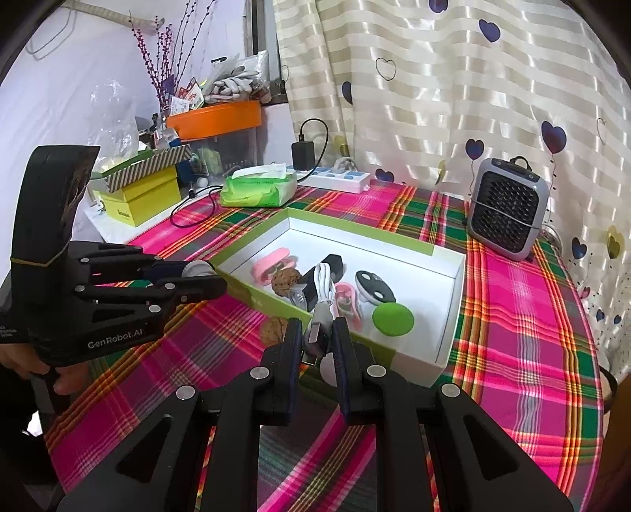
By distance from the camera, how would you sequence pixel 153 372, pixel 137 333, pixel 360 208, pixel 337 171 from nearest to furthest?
pixel 137 333, pixel 153 372, pixel 360 208, pixel 337 171

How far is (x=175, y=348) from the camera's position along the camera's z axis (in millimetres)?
194

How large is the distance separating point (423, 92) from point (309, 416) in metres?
0.55

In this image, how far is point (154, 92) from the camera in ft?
2.33

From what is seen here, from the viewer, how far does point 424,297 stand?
23.2 cm

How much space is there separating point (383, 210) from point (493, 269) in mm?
213

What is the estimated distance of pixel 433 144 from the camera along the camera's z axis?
1.369ft

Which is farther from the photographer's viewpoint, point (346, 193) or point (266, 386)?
point (346, 193)

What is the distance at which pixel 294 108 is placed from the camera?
52.3cm

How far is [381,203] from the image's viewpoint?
430mm

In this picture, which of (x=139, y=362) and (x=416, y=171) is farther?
(x=416, y=171)

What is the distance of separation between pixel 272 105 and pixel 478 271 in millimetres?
648

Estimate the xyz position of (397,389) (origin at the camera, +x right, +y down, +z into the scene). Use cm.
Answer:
(2.6, 3.9, 6.5)

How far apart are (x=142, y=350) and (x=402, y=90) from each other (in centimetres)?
59.3

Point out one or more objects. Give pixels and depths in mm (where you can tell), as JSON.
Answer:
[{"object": "jar", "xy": [199, 269], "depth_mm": 168}, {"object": "white cable", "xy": [322, 295]}]

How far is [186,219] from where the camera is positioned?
1.379 ft

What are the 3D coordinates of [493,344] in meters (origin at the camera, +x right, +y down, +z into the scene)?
(0.170, 0.077, 0.175)

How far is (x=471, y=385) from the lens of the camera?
14.9 cm
